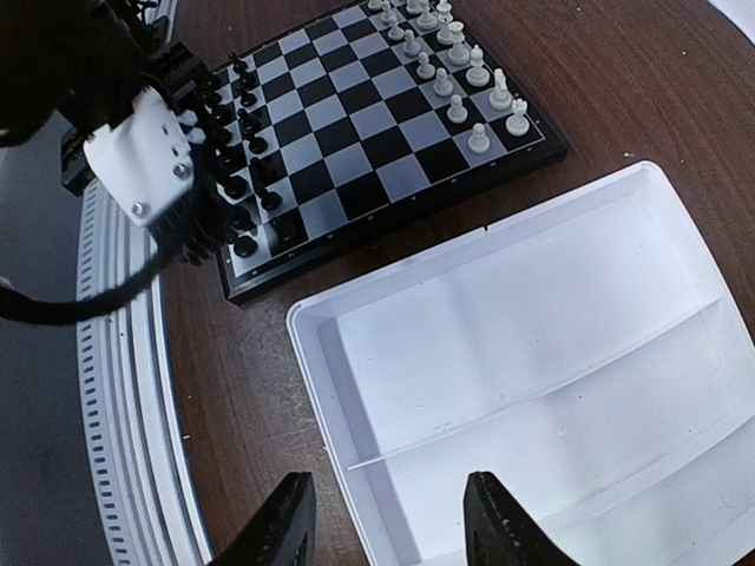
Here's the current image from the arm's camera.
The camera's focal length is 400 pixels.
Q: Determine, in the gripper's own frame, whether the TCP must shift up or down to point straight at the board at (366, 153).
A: up
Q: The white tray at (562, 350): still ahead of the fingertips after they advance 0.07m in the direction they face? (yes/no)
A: yes
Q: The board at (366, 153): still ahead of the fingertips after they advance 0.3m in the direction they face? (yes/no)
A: no
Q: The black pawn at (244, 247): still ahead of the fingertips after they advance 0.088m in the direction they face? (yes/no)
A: yes
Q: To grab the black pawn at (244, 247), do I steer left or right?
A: left
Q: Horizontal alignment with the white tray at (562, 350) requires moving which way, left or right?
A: right
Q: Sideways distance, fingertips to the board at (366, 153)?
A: 1.5cm left
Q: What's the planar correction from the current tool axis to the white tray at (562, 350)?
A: 11.2cm right; 4.9cm down
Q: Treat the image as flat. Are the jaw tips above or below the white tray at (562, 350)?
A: below
